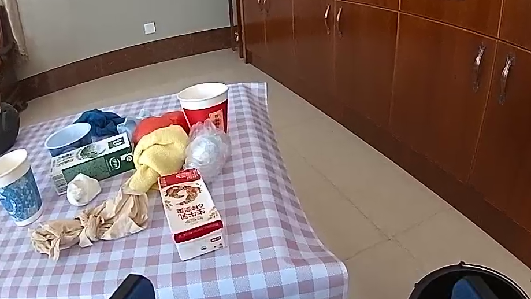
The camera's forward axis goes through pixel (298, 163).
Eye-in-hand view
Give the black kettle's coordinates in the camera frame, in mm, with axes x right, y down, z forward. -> (-603, -84, 519)
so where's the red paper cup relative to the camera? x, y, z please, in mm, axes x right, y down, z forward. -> (-134, -100, 464)
